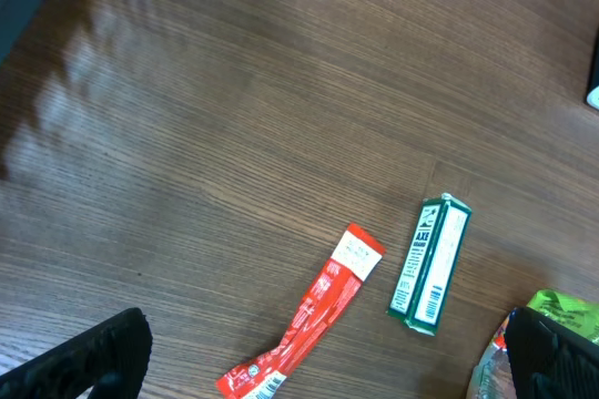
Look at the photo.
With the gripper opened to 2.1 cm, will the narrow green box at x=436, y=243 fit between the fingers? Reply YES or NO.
NO
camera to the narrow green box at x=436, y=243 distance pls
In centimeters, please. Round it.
26
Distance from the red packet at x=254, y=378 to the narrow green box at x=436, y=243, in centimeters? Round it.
16
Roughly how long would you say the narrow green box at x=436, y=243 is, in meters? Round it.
0.10
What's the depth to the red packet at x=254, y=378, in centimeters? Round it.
24
